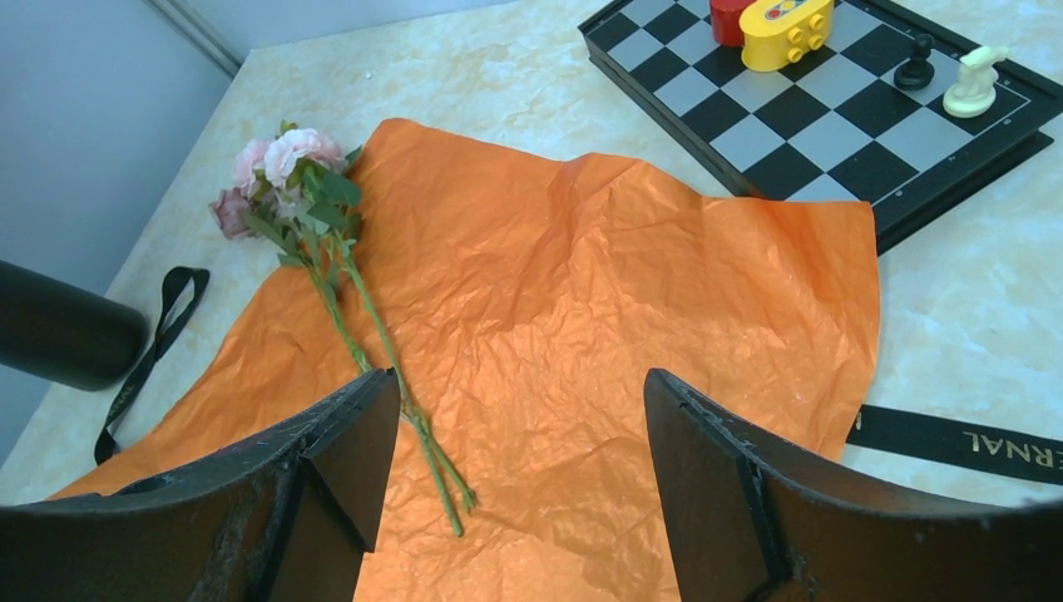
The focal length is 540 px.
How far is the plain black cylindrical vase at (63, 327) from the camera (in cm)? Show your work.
Actual size ≈ 9.5 cm
Edge pixels: (46, 379), (77, 289)
Apparent size = √((77 − 46)² + (379 − 289)²) = 95 px
Distance from the camera = focal length × actual size ÷ apparent size = 540 × 9.5 ÷ 95 = 54.0 cm
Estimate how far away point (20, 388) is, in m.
0.645
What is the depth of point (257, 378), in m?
0.501
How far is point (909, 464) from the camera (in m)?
0.288
